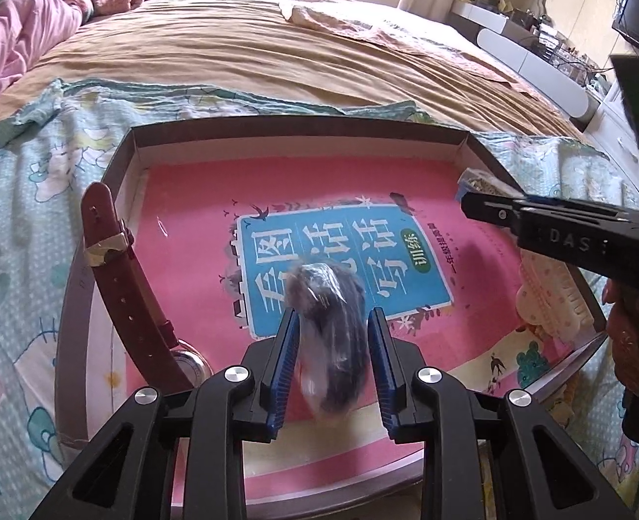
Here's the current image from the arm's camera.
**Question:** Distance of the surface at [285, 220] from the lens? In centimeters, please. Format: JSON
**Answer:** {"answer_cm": 19.0}

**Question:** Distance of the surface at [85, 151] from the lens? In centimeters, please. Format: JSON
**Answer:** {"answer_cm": 19.8}

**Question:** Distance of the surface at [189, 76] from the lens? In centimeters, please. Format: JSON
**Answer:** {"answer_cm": 32.3}

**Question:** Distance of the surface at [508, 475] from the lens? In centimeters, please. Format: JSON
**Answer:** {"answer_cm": 4.5}

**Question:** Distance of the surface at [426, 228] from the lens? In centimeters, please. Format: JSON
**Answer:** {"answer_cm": 20.6}

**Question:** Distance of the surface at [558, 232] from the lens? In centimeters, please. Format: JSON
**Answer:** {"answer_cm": 9.6}

